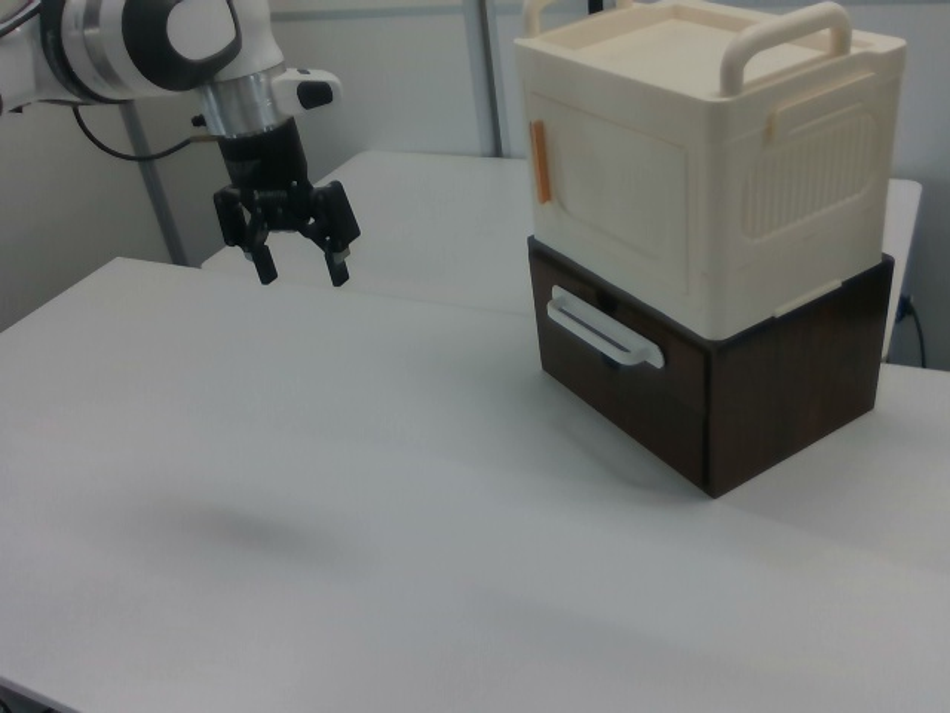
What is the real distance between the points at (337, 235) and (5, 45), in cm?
31.4
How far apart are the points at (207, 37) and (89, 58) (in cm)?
9.3
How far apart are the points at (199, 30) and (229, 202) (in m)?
0.220
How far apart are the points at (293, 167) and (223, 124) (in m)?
0.074
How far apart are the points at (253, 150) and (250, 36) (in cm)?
10.0
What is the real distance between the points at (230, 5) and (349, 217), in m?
0.217
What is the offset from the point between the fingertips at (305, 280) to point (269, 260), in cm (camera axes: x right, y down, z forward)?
-4.0, -2.2, 1.4
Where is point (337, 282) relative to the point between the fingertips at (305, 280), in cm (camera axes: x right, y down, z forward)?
3.9, 0.6, -3.2
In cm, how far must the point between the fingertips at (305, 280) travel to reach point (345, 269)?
5.6
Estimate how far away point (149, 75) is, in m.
0.707
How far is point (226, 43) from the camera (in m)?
0.743
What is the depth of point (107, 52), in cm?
70.4
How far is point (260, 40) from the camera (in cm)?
79.8
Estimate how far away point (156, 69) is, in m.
0.707
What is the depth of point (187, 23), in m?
0.710
